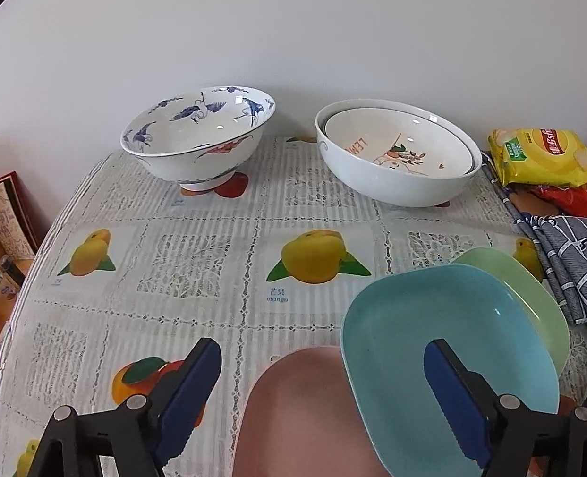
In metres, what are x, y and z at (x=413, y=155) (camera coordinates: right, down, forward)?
(0.158, -0.114, 0.357)

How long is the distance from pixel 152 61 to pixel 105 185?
7.47 inches

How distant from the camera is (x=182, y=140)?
0.357m

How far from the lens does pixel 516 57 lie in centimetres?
29.1

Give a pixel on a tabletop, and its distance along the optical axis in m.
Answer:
(214, 243), 0.271 m

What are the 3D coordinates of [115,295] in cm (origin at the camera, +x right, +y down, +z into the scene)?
(-16.7, 4.8, 23.1)

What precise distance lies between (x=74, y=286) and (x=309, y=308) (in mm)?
242

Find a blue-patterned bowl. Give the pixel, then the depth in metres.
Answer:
[199, 134], 0.366 metres

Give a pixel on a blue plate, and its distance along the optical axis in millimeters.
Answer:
[398,353], 162 millimeters

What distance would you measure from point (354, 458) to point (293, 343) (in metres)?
0.095

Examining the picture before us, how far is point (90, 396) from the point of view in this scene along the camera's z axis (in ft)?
0.546

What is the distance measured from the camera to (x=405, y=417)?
135 mm

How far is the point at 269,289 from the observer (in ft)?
0.768

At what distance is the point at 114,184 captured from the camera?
347 millimetres

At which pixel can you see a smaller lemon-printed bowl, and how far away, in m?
[398,143], 0.368 m

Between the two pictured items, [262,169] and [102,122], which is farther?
[102,122]

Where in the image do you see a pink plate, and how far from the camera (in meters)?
[308, 445], 0.148 meters

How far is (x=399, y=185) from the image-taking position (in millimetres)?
250

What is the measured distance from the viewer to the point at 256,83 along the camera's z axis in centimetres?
36.8

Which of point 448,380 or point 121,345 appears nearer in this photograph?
point 448,380

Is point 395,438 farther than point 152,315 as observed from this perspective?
No

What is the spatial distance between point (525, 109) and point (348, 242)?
430 millimetres
